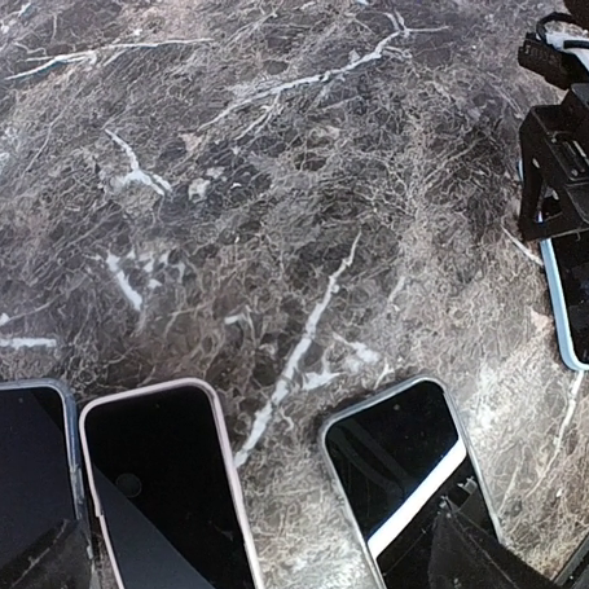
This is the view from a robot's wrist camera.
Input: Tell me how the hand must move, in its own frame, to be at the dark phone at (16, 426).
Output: left by 0.133 m, then down by 0.059 m, then forward by 0.109 m
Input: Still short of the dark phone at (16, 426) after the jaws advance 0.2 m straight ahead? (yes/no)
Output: no
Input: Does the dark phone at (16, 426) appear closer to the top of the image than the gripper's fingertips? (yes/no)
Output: yes
